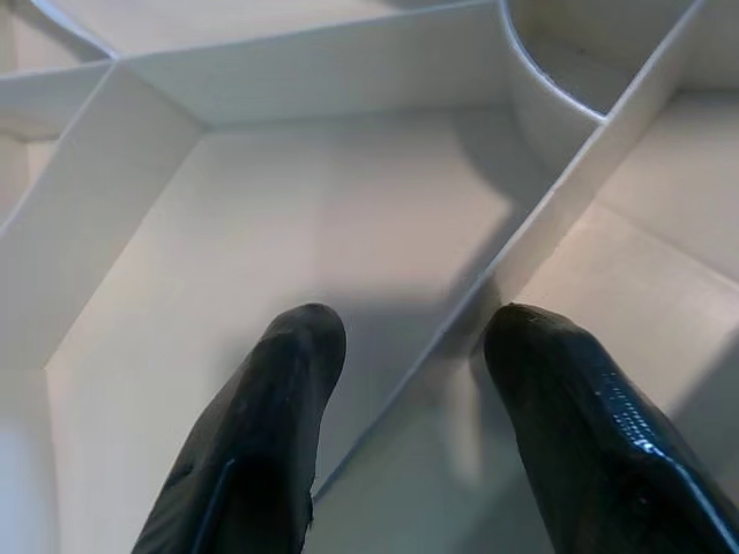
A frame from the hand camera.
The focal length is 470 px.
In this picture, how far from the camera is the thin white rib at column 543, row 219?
~9.7 centimetres

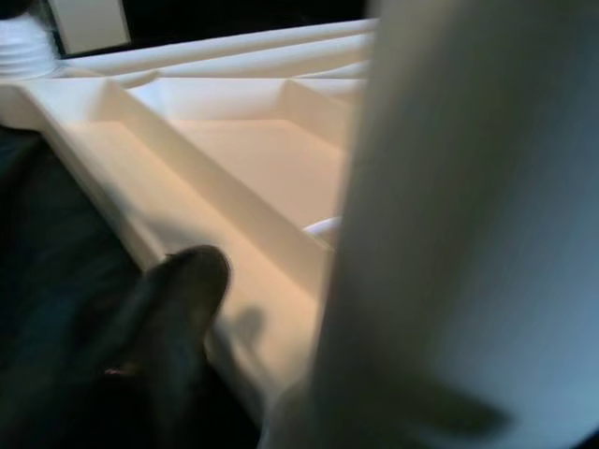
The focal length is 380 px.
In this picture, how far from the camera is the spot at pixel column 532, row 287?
~6.1 centimetres

